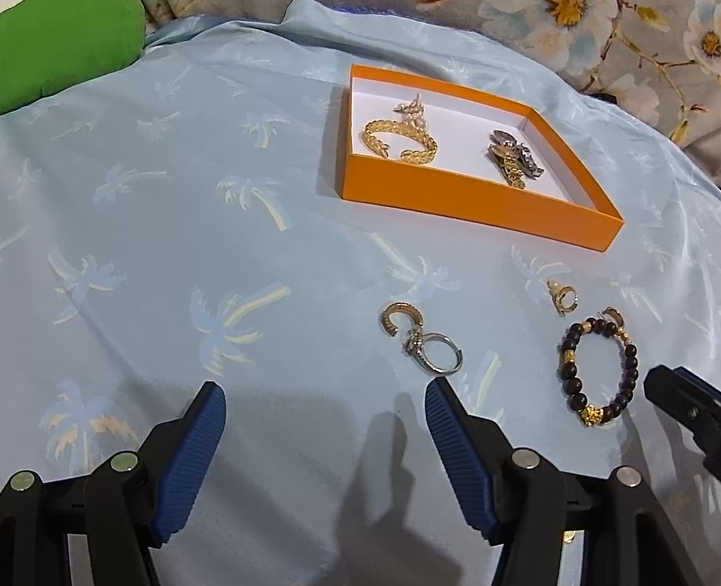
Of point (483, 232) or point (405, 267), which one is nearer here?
point (405, 267)

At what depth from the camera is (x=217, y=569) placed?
0.09 meters

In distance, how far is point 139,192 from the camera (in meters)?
0.19

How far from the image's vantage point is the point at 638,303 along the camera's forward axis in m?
0.22

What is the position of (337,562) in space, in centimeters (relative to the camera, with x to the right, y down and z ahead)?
(-0.5, 8.5, 9.8)

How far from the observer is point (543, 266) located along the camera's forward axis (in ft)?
0.72

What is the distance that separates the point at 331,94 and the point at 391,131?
0.09 metres

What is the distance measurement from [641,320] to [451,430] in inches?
7.86

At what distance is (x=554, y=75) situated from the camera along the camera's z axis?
420 millimetres

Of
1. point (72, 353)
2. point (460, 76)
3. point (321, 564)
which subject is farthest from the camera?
point (460, 76)

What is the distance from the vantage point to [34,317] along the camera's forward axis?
0.410 feet

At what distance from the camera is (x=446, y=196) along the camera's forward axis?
218 millimetres

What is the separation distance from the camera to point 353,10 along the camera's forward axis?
42.1 centimetres

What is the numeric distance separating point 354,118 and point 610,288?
0.25 meters

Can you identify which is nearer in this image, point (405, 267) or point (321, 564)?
point (321, 564)

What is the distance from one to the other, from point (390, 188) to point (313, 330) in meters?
0.10

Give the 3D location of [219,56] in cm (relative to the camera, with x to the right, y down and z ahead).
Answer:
(-15.6, -27.2, 35.3)

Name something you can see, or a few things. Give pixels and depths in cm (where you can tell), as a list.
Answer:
- gold bangle [401, 140]
- silver ring [442, 342]
- dark bead bracelet [631, 372]
- small gold earring [563, 296]: 20.0 cm
- green cushion [20, 44]
- orange tray [478, 205]: 22.3 cm
